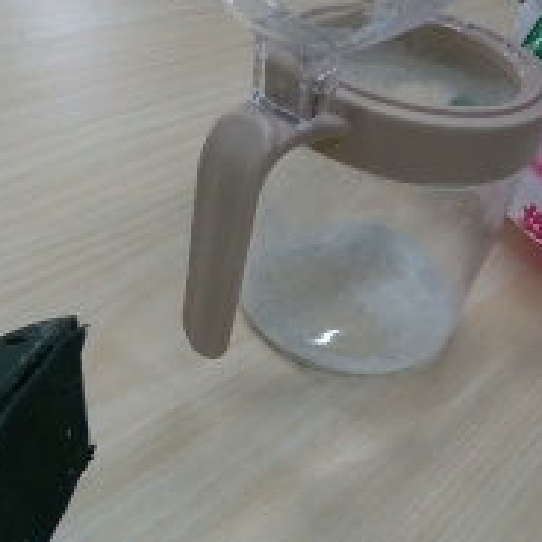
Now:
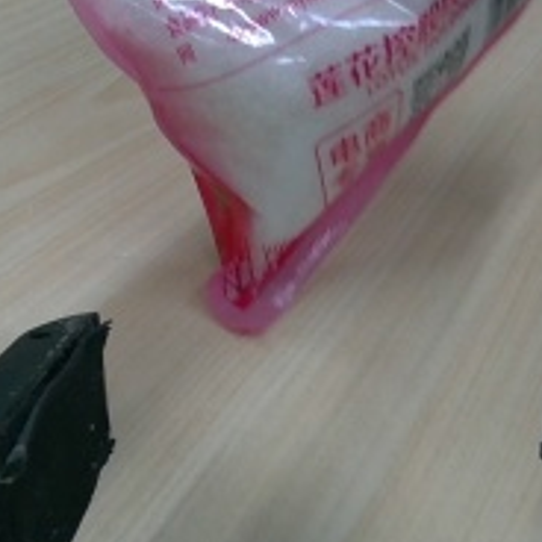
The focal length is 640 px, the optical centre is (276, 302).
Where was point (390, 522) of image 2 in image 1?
out of view
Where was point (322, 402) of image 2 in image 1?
out of view
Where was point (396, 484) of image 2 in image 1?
out of view
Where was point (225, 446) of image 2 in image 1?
out of view
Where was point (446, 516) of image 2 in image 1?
out of view
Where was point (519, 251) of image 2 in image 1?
out of view
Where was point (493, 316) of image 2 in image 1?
out of view
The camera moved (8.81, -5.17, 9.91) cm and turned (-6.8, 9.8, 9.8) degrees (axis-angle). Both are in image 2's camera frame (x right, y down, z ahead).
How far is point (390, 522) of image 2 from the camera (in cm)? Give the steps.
In image 1: out of view, so can't triangulate
Estimated depth ≈ 13.5 cm
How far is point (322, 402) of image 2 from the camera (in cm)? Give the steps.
In image 1: out of view, so can't triangulate
Estimated depth ≈ 15.3 cm
